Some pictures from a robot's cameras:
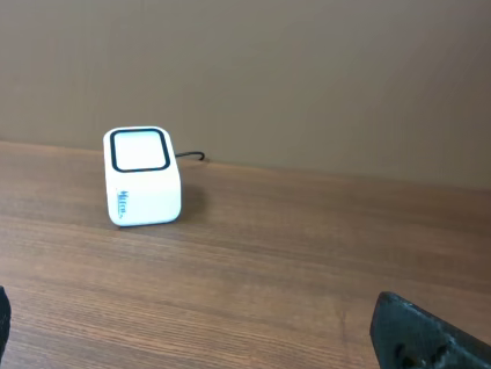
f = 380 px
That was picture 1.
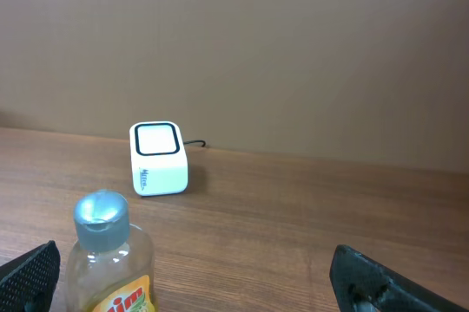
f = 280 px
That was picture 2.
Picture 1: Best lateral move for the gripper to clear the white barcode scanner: right.
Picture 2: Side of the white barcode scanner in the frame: left.
